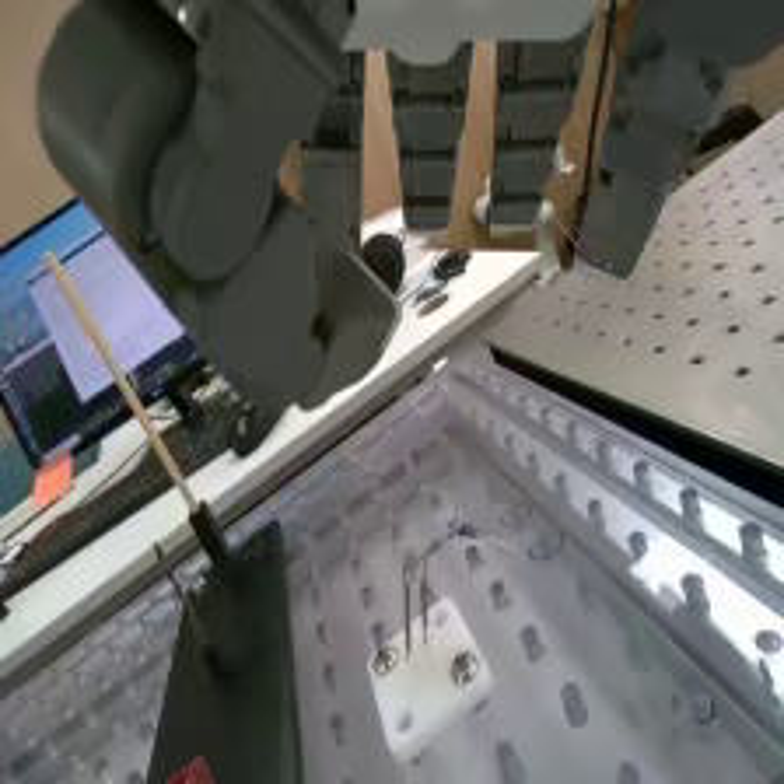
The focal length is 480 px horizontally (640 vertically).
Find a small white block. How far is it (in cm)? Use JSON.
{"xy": [421, 698], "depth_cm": 17.0}
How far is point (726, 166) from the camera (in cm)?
43.1
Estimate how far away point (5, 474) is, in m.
2.142
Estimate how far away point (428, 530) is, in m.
0.254
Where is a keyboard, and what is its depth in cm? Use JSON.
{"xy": [194, 446], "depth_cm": 84.1}
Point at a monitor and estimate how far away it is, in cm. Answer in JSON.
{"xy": [57, 397], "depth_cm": 94.2}
